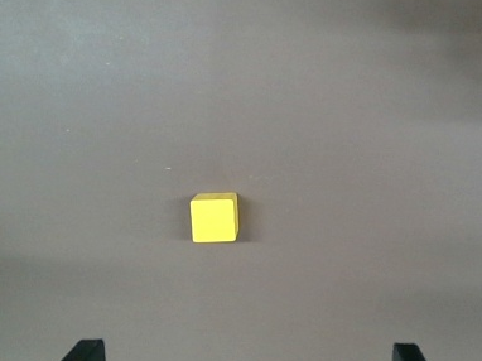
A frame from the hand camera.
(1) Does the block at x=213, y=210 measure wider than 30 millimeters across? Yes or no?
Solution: Yes.
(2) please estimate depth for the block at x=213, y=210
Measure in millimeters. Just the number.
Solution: 548
